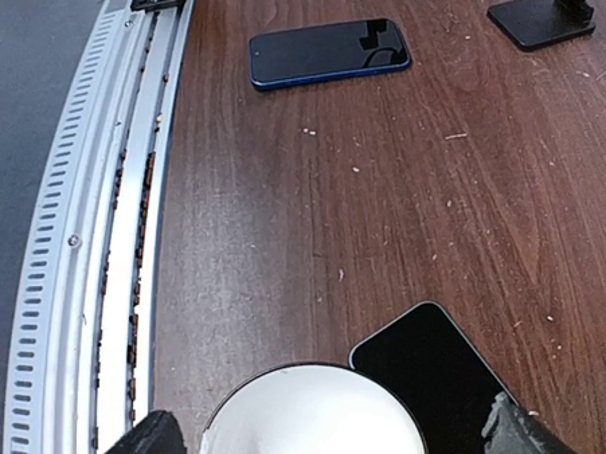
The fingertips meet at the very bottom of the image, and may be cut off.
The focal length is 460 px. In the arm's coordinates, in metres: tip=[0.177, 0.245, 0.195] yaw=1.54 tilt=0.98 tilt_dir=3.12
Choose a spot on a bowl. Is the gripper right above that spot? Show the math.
Bowl: pixel (313, 445)
Where the gripper would land: (342, 446)
Error right in the picture ≈ -0.014 m
Error up in the picture ≈ 0.001 m
Picture right, in the arm's axes = (cos(yaw), sin(yaw)) = (cos(1.54), sin(1.54)) = (0.031, 1.000)
Picture up, in the arm's axes = (-sin(yaw), cos(yaw)) = (-1.000, 0.031)
Move = error right × picture right + error up × picture up = -0.014 × (0.031, 1.000) + 0.001 × (-1.000, 0.031) = (-0.001, -0.014) m
Target = tip + move = (0.177, 0.245) + (-0.001, -0.014) = (0.176, 0.231) m
Length of the move = √((-0.001)² + (-0.014)²) = 0.014 m
Lined up (within 0.02 m)? 0.014 < 0.02, so yes
